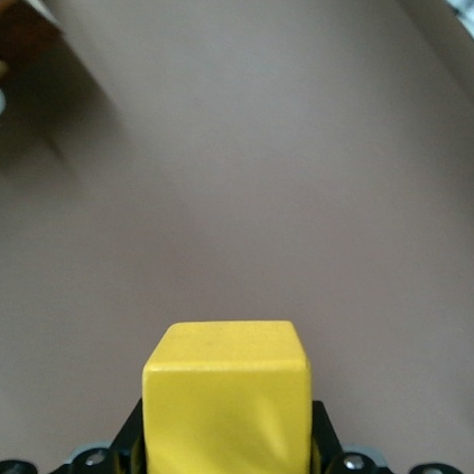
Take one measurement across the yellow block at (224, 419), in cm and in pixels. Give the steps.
True span ≈ 4.9 cm
Opposite edges: (144, 422), (311, 416)
Span in the image = √((311 - 144)² + (422 - 416)²) = 167 px
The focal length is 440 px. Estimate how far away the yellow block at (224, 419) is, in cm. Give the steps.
Depth = focal length · true span / span in the image = 440 · 4.9 / 167 = 12.9 cm
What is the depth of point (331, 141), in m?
0.529
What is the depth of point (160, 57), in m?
0.538
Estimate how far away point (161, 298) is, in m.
0.562
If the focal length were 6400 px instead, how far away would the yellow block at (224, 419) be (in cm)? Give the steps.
Depth = focal length · true span / span in the image = 6400 · 4.9 / 167 = 187.8 cm
